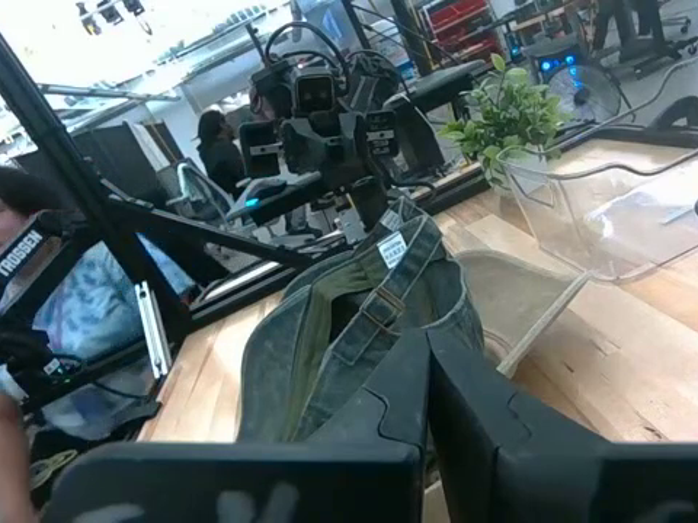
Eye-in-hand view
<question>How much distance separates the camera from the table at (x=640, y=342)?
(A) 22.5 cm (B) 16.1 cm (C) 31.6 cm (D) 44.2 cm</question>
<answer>C</answer>
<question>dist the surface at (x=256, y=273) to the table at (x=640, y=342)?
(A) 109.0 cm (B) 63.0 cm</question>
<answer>B</answer>
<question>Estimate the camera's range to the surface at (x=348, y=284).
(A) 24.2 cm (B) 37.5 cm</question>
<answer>B</answer>
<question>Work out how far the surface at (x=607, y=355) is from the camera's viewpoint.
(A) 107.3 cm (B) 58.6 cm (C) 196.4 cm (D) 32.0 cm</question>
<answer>D</answer>
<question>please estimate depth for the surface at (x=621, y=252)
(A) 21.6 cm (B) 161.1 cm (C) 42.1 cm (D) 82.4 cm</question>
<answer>C</answer>
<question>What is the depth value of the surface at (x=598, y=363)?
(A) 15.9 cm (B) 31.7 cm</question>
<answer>B</answer>
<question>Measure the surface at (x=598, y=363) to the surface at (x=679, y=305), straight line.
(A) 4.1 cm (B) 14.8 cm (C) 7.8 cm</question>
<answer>C</answer>
